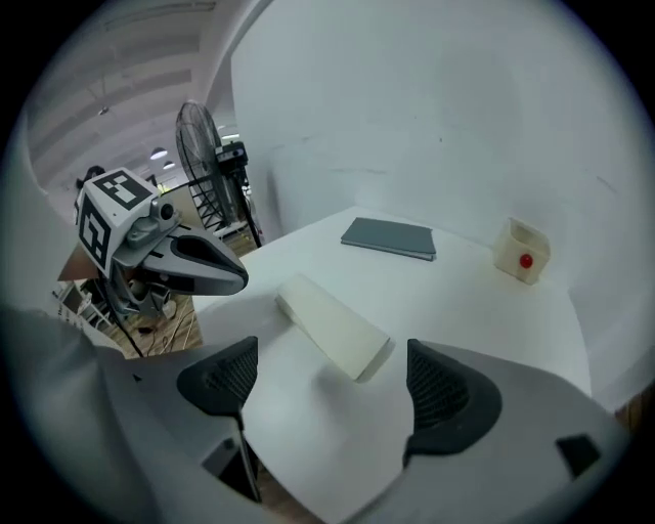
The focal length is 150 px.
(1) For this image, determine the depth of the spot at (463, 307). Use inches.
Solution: Depth: 8.6 in.
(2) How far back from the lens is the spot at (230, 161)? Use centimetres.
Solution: 74.1 cm.
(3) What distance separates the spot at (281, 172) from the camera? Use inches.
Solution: That's 38.0 in.
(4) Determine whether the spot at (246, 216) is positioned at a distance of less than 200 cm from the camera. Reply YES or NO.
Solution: YES.
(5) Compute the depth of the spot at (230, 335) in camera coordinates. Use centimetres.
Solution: 21.4 cm or so.
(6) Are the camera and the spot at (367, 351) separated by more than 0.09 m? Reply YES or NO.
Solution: YES.
